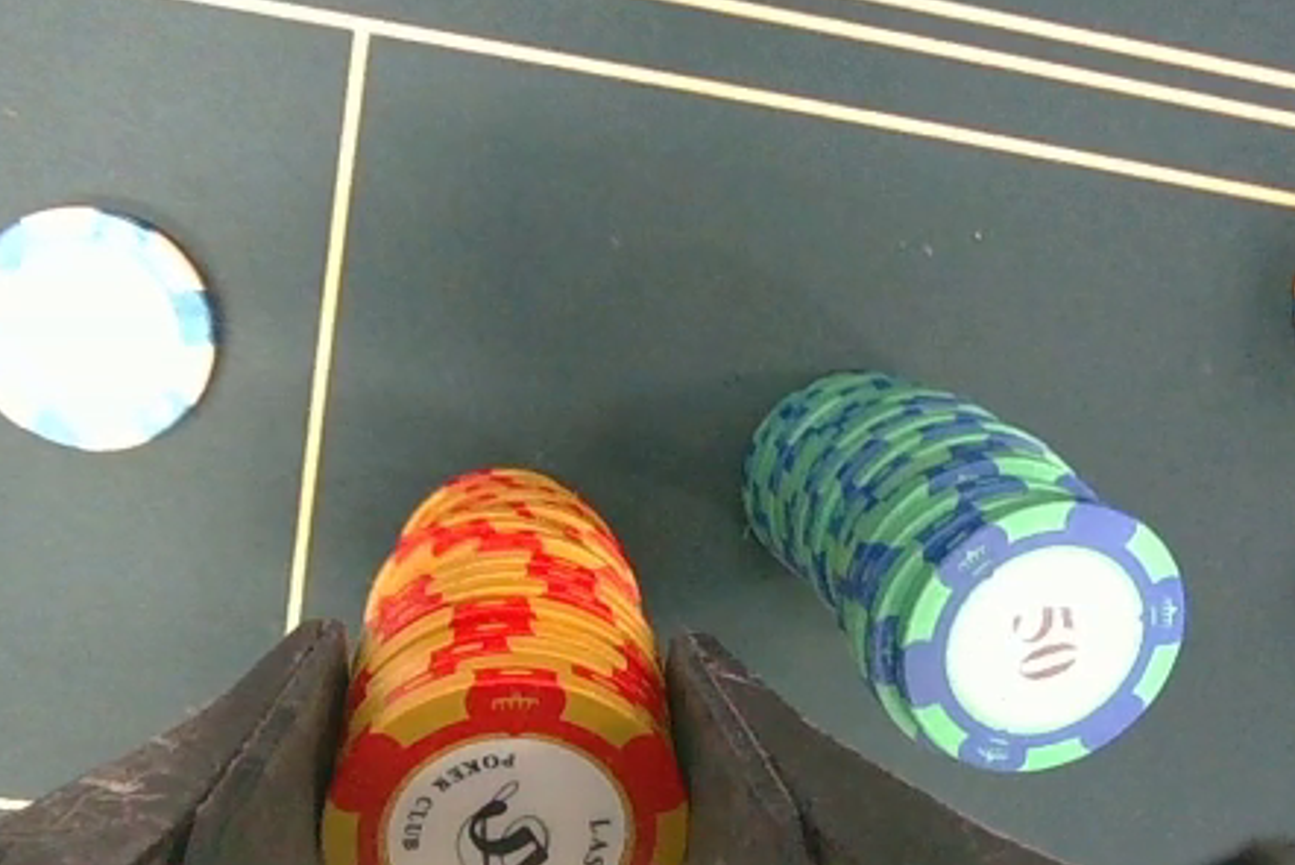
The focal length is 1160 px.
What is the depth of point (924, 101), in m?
0.196
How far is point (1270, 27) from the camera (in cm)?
19.7
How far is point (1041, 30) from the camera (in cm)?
19.4
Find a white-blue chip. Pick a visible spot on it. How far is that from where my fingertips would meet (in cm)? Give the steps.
Where the fingertips would meet: at (507, 652), depth ≈ 14.9 cm
White-blue chip: at (83, 312), depth ≈ 18.8 cm
Forward = object depth - fingertip depth = 18.8 - 14.9 = 3.9 cm
Right of the fingertips ≈ -7.0 cm
Down from the fingertips ≈ -5.0 cm
Straight-line distance = sqrt(forward^2 + right^2 + down^2) = sqrt(3.9^2 + (-7.0)^2 + (-5.0)^2) = 9.4 cm
